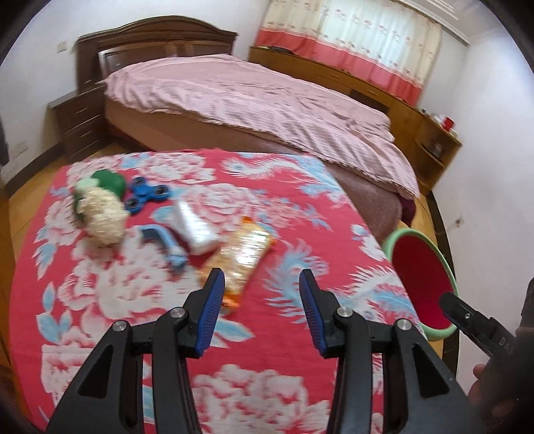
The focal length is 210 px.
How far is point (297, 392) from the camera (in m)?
0.14
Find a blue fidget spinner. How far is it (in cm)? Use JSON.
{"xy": [147, 197], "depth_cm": 24.7}
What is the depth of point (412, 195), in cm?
59.3
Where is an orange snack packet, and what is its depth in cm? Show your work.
Location: (245, 255)
Edges: (217, 248), (251, 275)
Size in pixels = sqrt((251 - 217)^2 + (275 - 248)^2) = 43 px
True size ≈ 4.5 cm
Distance = focal length * true size / size in pixels = 210 * 4.5 / 43 = 22.0 cm
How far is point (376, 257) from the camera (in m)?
0.27
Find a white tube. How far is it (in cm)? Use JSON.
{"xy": [196, 227], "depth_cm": 20.9}
